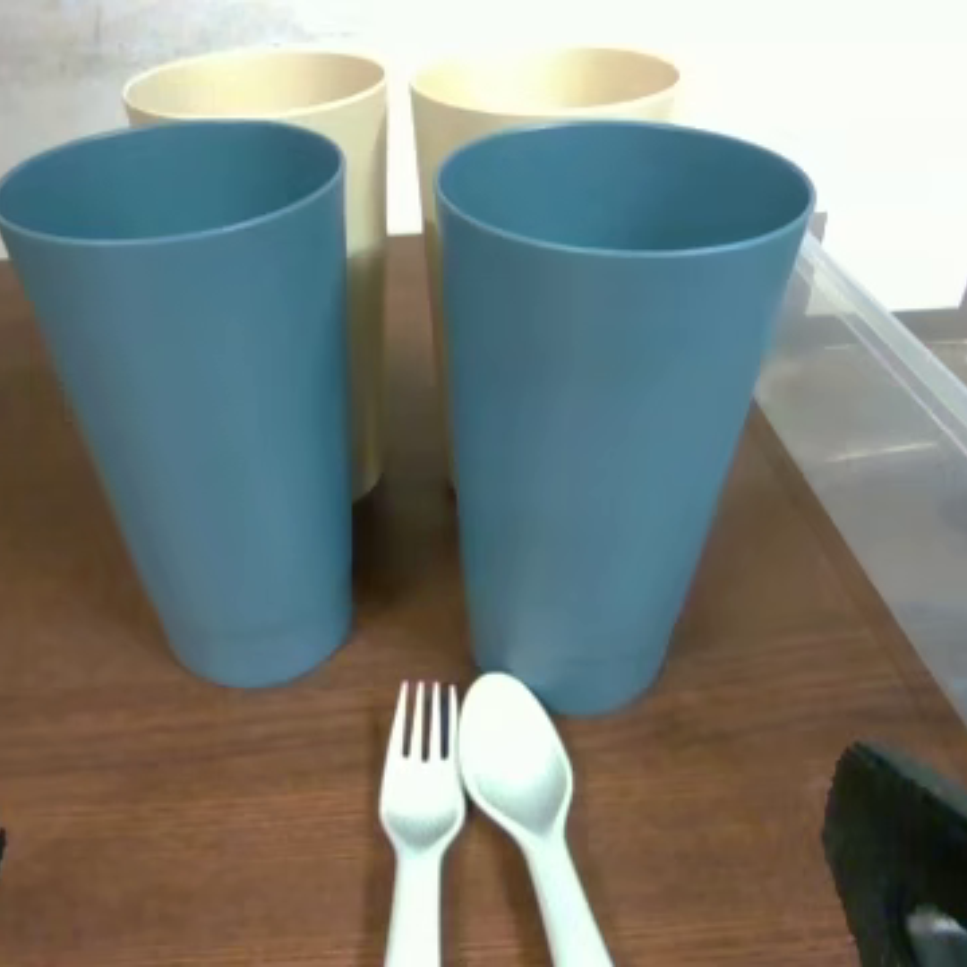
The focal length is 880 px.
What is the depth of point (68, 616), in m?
0.33
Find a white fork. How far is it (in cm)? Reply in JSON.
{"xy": [420, 777], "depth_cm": 26.7}
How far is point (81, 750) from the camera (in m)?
0.29
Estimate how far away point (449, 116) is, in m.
0.27
